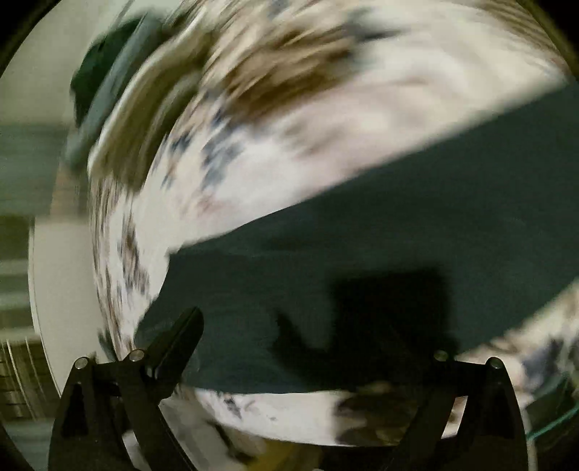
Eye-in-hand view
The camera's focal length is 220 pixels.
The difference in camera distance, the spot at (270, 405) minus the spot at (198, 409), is -109 millimetres.
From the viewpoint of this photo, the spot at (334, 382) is 156 millimetres away.
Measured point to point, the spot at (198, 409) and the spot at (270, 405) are 229 millimetres apart.
